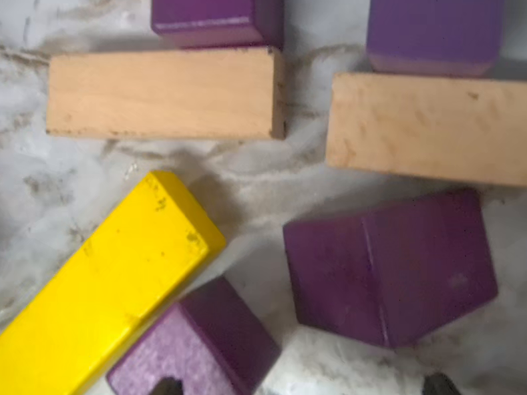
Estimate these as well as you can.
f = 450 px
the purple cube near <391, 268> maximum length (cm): 5.4
